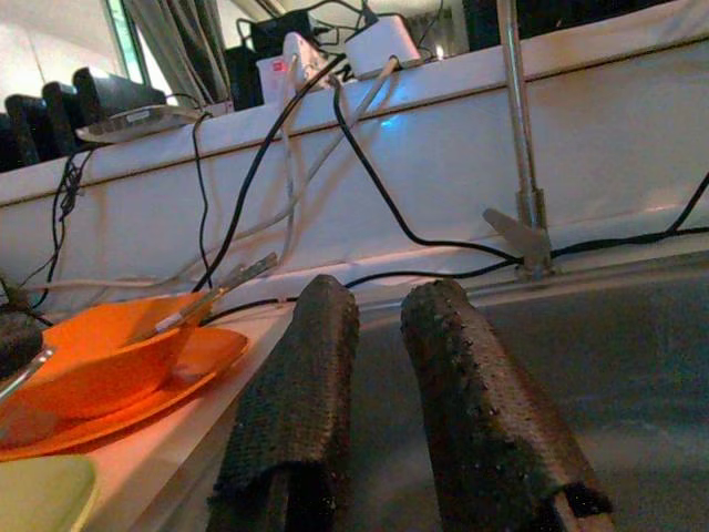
Prompt: How far away does point (197, 283) sit from the point where this was shot in m? Tell me briefly.
Response: It's about 0.510 metres away.

Prompt: What depth would a depth sensor at the camera report for point (139, 259) in m? Tell me briefly.
Response: Roughly 0.563 metres.

Prompt: I'd like to know which is nearer the camera: point (112, 130) or point (168, 447). Tell me briefly.
Response: Point (168, 447) sits closer.

Prompt: Please give distance of point (400, 272) from point (444, 254). In m, please. Tell me briefly.
Response: Roughly 0.055 metres.

Prompt: Could you estimate how far point (161, 184) is from the camera in m? Tell me briefly.
Response: It's 0.534 metres away.

